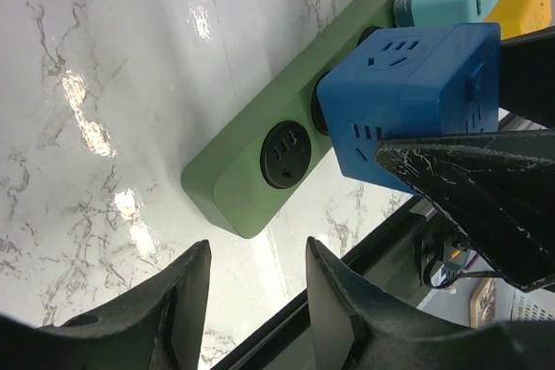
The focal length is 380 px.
Prompt: Reading the image from its left edge, does the green power strip @ (243, 177) come later than the yellow block @ (523, 10)?
Response: No.

Prompt: If the yellow block @ (523, 10) were moved to exactly where the green power strip @ (243, 177) is, would it look bigger in the photo?
Response: Yes.

Prompt: If you widened the canvas to add room next to the green power strip @ (243, 177) on the side away from the yellow block @ (523, 10), which edge would you extend, right or left?
Response: Left.

